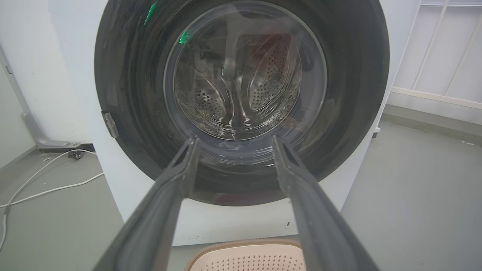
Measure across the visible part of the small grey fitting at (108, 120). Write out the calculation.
Real size ≈ 5.0 cm
Opposite edges: (105, 110), (116, 138)
Size in pixels = √((116 − 105)² + (138 − 110)²) = 30 px
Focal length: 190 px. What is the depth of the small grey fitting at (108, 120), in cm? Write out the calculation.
Distance = focal length × real size ÷ size in pixels = 190 × 5.0 ÷ 30 = 31.7 cm
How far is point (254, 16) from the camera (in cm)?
30.6
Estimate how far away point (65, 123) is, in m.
0.923
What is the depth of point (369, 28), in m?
0.277
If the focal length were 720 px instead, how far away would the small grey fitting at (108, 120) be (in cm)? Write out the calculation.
Distance = focal length × real size ÷ size in pixels = 720 × 5.0 ÷ 30 = 120.0 cm
